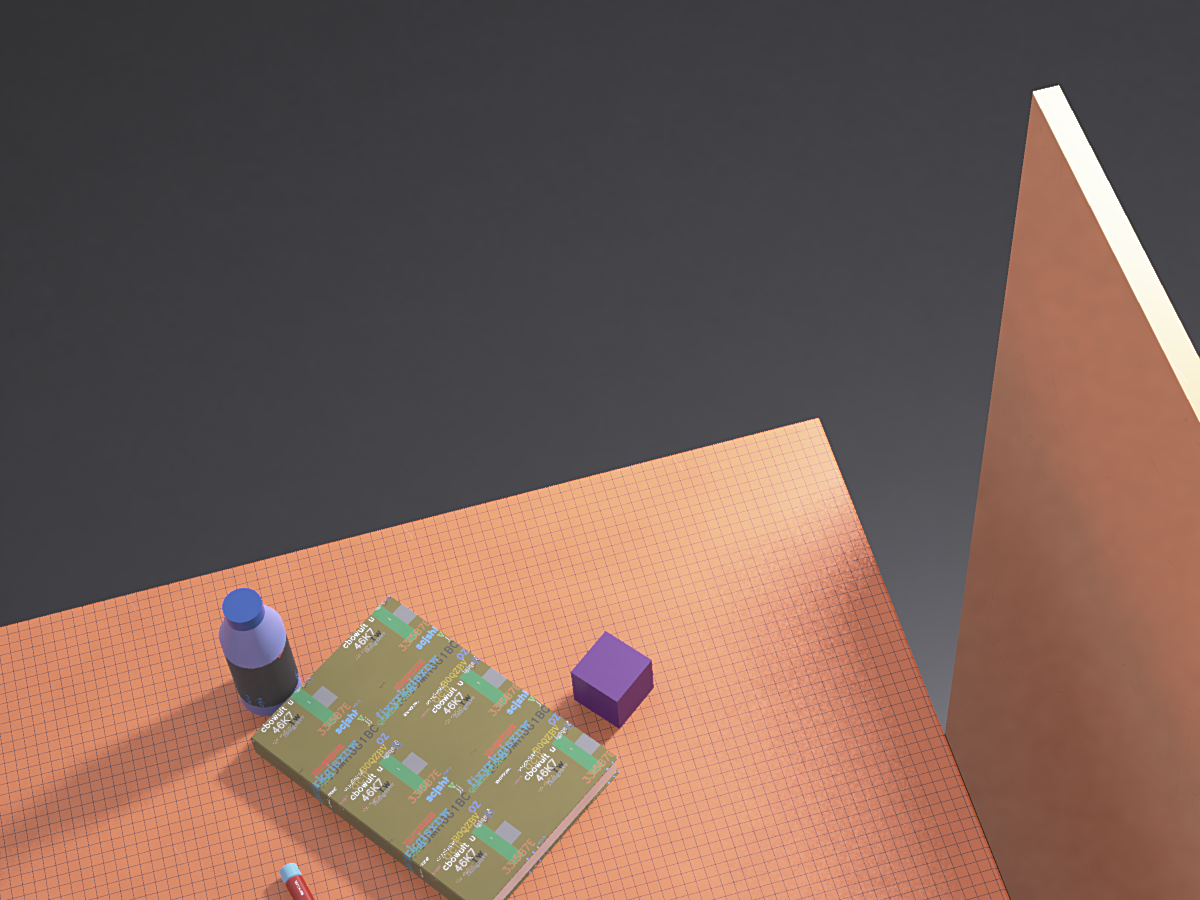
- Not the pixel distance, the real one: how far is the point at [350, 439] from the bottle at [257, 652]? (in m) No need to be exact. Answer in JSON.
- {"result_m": 1.1}
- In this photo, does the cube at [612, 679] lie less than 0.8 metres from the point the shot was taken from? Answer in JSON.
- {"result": false}
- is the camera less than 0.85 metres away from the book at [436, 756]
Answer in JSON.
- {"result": false}
